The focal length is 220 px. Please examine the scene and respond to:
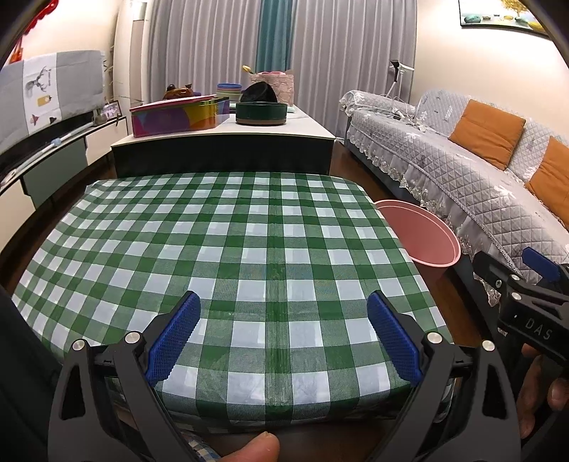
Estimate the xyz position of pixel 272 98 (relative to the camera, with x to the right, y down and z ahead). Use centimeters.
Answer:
(-4.9, -55.0, 78.4)

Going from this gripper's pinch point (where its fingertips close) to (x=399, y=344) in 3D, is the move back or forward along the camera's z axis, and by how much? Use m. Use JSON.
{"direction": "back", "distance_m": 0.058}

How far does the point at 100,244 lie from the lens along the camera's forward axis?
0.878 ft

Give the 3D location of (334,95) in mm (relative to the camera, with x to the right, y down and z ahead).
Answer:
(539, -1467, 1983)

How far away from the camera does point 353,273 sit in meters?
0.272

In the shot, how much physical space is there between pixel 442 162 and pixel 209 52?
90.00 inches

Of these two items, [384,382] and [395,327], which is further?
[384,382]

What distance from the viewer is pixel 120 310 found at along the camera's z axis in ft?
0.622

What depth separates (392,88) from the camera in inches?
67.93

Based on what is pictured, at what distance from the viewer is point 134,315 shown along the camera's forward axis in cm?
19.1

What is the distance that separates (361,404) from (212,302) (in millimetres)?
188

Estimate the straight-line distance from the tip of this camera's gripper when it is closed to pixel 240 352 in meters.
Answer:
0.102

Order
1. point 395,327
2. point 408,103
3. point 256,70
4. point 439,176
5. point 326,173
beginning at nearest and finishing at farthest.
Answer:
point 395,327 < point 326,173 < point 439,176 < point 256,70 < point 408,103

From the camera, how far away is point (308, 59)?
1725 mm

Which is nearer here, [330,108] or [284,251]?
[284,251]

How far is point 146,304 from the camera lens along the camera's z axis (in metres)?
0.205

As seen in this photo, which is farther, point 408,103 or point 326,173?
point 408,103

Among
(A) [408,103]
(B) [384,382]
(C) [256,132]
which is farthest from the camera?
(A) [408,103]

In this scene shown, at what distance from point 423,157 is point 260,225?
2.768 ft

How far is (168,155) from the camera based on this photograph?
45.9 centimetres

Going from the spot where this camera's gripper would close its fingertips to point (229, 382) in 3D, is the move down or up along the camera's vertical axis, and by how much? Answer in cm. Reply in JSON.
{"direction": "down", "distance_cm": 9.7}

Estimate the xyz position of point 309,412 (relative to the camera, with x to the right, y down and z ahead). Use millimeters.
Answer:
(22, 157, 141)

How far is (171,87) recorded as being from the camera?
0.494 metres

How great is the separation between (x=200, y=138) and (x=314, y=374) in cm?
49.4

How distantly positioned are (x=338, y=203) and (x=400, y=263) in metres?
0.179

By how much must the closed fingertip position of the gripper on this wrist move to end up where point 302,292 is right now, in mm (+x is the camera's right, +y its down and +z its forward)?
(20, 35, 113)

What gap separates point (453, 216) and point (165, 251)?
2.826 feet
